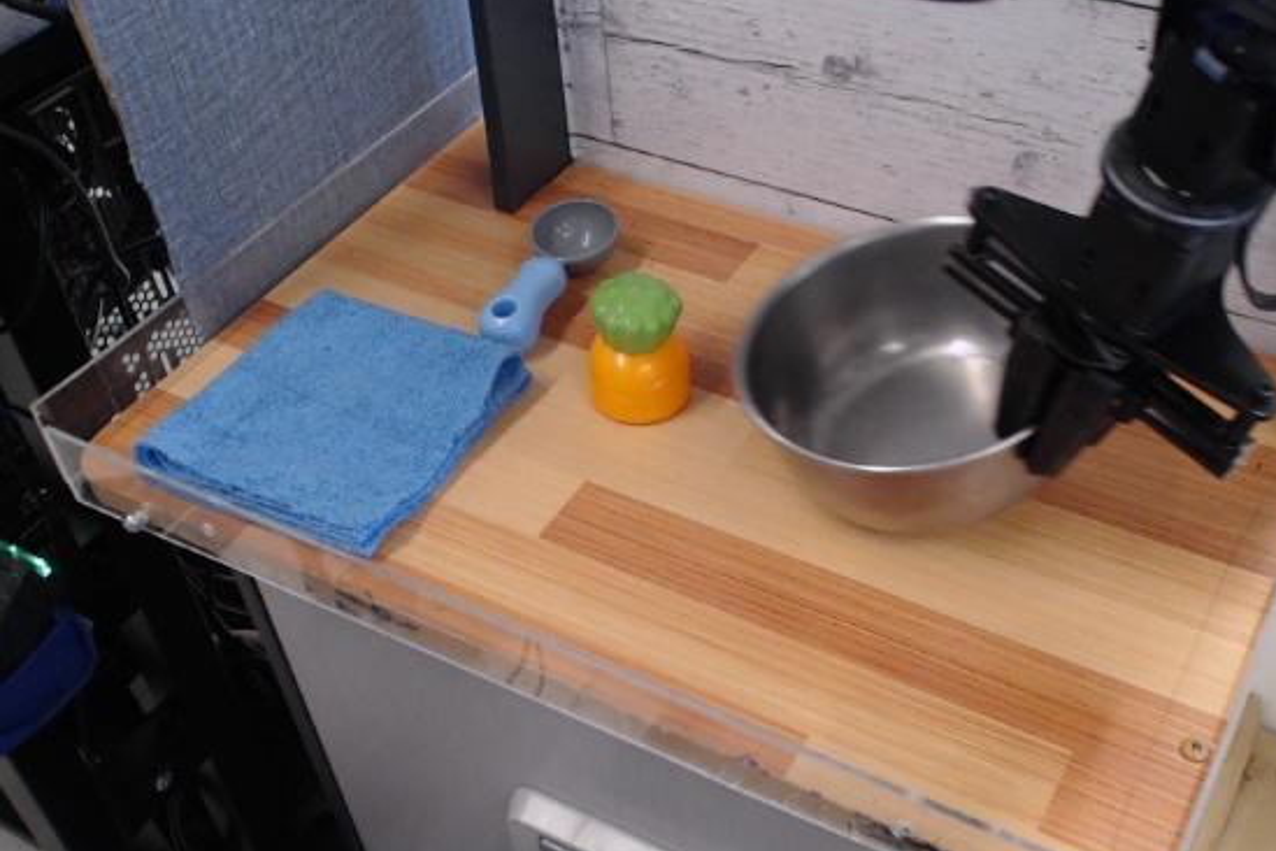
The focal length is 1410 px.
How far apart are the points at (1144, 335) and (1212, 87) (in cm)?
7.5
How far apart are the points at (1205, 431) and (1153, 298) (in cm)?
4.3
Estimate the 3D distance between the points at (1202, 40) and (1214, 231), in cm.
4.5
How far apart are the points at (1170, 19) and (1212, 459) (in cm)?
11.9
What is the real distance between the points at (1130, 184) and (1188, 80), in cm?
2.8
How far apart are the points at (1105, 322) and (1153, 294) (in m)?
0.018
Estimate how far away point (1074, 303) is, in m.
0.383
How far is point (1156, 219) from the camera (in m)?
0.340
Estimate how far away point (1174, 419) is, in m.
0.389
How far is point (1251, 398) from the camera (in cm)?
36.8
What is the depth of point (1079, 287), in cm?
38.1
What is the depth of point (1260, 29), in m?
0.326
